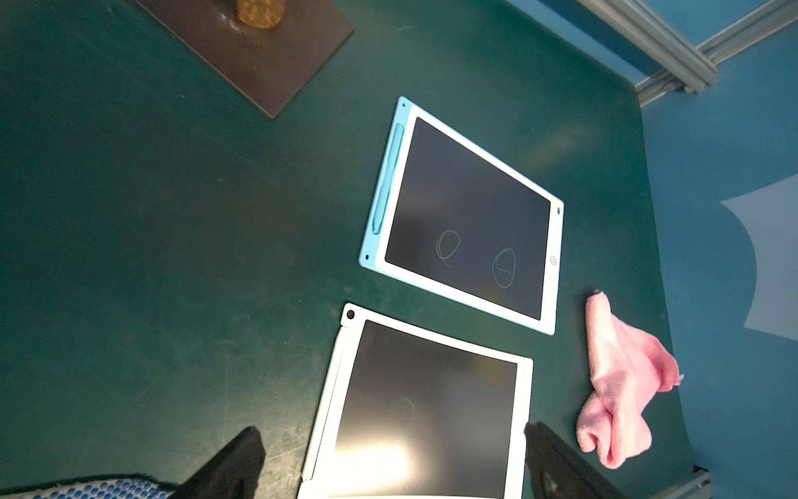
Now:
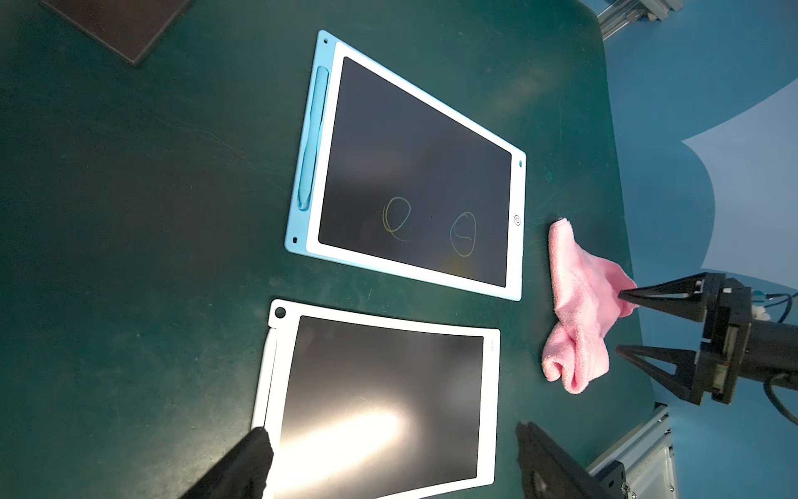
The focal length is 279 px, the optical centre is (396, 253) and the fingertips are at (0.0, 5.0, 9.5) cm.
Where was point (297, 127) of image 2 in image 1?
[376, 169]
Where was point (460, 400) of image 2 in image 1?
[492, 419]
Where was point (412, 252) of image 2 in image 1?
[458, 278]
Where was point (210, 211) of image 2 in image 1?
[308, 227]
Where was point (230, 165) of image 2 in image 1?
[326, 194]
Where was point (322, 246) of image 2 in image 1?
[387, 264]
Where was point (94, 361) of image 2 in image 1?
[217, 332]
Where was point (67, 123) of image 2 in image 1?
[226, 157]
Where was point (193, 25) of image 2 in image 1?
[312, 92]
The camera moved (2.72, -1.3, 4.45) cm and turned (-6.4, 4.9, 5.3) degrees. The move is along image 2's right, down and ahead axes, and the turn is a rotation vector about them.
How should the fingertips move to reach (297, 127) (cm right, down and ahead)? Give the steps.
Match in image 1: (376, 169)
Lens distortion: small
Without the rotation = (376, 169) rotated by (6.4, -4.9, -5.3) degrees = (341, 136)
Shift in x = 341 − 297 = 44 px
Pixels from centre = 341 − 396 = -55 px
Depth = (focal length × move right − pixels from centre × move ahead) ÷ shift = (279 × 2.72 − (-55) × 4.45) ÷ 44 = (758.88 − (-244.75)) ÷ 44 = 1003.63 ÷ 44 = 22.8 cm
Right of the camera ≈ -8.1 cm
Down from the camera ≈ -9.6 cm
Offset = (right, down, depth) − fingertips = (-8.1, -9.6, 22.8) − (0.0, 5.0, 9.5) = (-8.1, -14.6, 13.3) cm
Between the fingers? no
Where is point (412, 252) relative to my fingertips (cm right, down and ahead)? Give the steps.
Match in image 1: (458, 278)
Lens distortion: small
Without the rotation = (458, 278) rotated by (6.4, -4.9, -5.3) degrees = (434, 242)
Shift in x = 434 − 412 = 22 px
Pixels from centre = 434 − 396 = 38 px
Depth = (focal length × move right − pixels from centre × move ahead) ÷ shift = (279 × 2.72 − 38 × 4.45) ÷ 22 = (758.88 − 169.1) ÷ 22 = 589.78 ÷ 22 = 26.8 cm
Right of the camera = (x − centre x) × depth ÷ focal length = (412 − 396) × 26.8 ÷ 279 = 1.5 cm
Down from the camera = (y − centre y) × depth ÷ focal length = (252 − 253) × 26.8 ÷ 279 = -0.1 cm
Offset = (right, down, depth) − fingertips = (1.5, -0.1, 26.8) − (0.0, 5.0, 9.5) = (1.5, -5.1, 17.3) cm
Between the fingers? no
